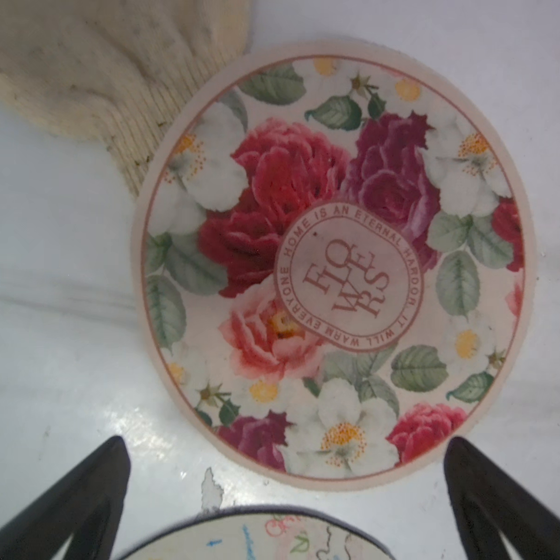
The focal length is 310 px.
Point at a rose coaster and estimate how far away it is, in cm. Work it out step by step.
Position in the image: (333, 240)
Endpoints: (290, 45), (381, 482)
Apparent size = sqrt((381 - 290)^2 + (482 - 45)^2) = 446 px
Physical size: about 18.2 cm
Distance = focal length * physical size / apparent size = 310 * 18.2 / 446 = 12.7 cm
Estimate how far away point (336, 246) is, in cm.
13.0
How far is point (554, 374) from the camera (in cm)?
15.4
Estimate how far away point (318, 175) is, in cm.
12.7
